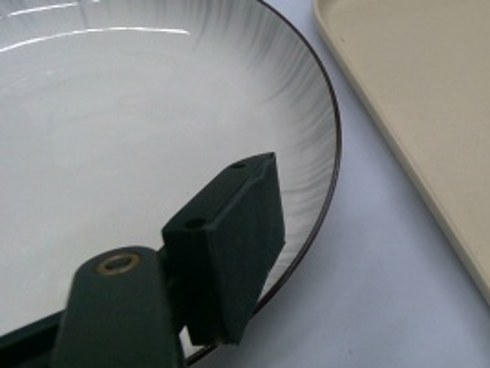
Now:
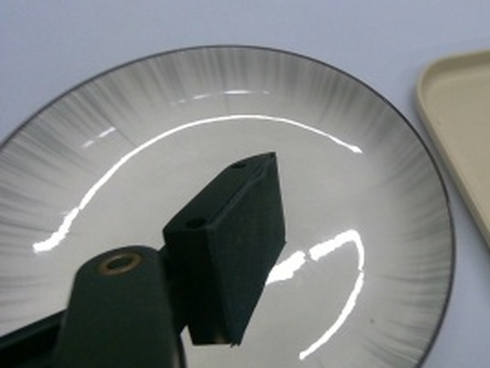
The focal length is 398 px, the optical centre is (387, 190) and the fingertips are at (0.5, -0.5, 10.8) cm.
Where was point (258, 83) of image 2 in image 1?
out of view
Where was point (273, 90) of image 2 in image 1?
[140, 5]
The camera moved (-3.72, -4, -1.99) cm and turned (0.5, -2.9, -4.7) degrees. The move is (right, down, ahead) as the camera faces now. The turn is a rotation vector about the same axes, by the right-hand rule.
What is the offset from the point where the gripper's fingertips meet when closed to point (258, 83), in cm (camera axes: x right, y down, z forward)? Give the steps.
Match in image 1: out of view, so can't triangulate
Estimated depth: about 20.3 cm
Right of the camera = (x - centre x) * depth / focal length = (258 - 387) * 20.3 / 398 = -6.6 cm
Down from the camera = (y - centre y) * depth / focal length = (83 - 190) * 20.3 / 398 = -5.5 cm
From the fingertips = (right, down, depth) - fingertips = (-6.6, -5.5, 20.3) - (0.5, -0.5, 10.8) = (-7.1, -5.0, 9.5) cm
Is that point where the fingertips would close? no
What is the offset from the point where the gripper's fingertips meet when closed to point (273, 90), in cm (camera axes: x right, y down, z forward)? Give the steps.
Match in image 1: (140, 5)
Lens distortion: small
Corrected for the turn = (140, 5) rotated by (-0.5, 2.9, 4.7) degrees = (183, -4)
Disparity in y = -4 - 90 = -94 px
Pixels from centre = -4 - 190 = -194 px
Depth = (focal length * move down - pixels from centre * move ahead) / disparity = (398 * (-4) - (-194) * (-1.99)) / (-94) = (-1592 - 386.06) / (-94) = -1978.06 / (-94) = 21.0 cm
Right of the camera = (x - centre x) * depth / focal length = (273 - 387) * 21.0 / 398 = -6.0 cm
Down from the camera = (y - centre y) * depth / focal length = (90 - 190) * 21.0 / 398 = -5.3 cm
From the fingertips = (right, down, depth) - fingertips = (-6.0, -5.3, 21.0) - (0.5, -0.5, 10.8) = (-6.5, -4.8, 10.2) cm
Is that point where the fingertips would close? no
